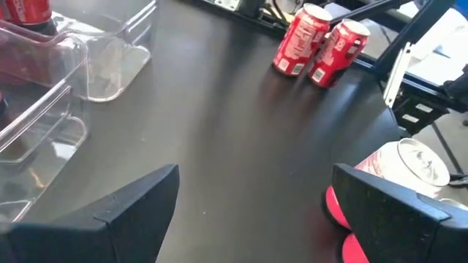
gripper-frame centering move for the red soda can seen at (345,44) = Right: 18 cm, then up: 6 cm
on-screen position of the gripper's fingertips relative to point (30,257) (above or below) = Above
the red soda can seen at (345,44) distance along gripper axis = 34 cm
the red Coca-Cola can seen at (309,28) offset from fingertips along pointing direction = 34 cm
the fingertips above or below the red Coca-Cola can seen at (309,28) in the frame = Below
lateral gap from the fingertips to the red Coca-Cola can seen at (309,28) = Right: 11 cm
